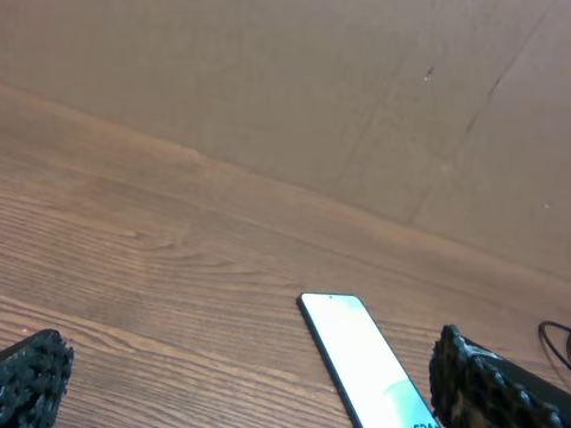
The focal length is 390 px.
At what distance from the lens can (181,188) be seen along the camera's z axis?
0.494 m

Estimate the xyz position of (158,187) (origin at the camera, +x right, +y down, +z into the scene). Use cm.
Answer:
(-16.0, -3.4, 47.5)

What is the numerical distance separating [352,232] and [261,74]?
26.7 cm

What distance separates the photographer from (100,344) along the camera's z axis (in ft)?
0.871

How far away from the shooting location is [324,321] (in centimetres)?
37.0

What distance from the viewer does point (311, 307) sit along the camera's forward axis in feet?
1.247

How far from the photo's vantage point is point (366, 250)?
1.788ft

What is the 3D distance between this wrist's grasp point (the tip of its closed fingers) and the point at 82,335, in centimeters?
22.5

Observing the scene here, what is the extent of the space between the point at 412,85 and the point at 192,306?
45.2 cm

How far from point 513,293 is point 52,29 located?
30.77 inches

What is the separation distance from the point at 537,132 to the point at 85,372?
26.66 inches

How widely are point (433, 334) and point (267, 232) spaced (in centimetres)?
22.1

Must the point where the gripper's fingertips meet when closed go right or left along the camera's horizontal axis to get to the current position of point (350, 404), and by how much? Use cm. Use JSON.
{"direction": "right", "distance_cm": 5.8}

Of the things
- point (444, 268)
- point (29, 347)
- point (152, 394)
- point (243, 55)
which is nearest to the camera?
point (29, 347)

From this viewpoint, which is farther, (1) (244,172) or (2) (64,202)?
(1) (244,172)

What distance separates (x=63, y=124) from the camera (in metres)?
0.518

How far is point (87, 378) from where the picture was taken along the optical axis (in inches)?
9.53

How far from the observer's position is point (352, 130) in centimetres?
60.7

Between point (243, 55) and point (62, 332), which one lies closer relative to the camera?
point (62, 332)

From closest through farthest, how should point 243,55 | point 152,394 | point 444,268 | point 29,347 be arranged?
point 29,347
point 152,394
point 243,55
point 444,268

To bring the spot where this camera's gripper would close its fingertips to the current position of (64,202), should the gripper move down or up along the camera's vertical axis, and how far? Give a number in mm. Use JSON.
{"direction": "up", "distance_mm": 46}

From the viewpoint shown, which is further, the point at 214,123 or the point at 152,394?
the point at 214,123

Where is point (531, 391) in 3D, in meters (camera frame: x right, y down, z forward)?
(0.041, 0.030, 0.068)

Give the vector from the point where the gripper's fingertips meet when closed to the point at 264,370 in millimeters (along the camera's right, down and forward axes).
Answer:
(-9, 90, 210)

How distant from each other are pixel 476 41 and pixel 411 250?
0.308 metres

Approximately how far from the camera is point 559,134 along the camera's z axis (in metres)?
0.621

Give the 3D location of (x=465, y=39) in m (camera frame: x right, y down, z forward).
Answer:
(0.248, -0.242, 0.553)
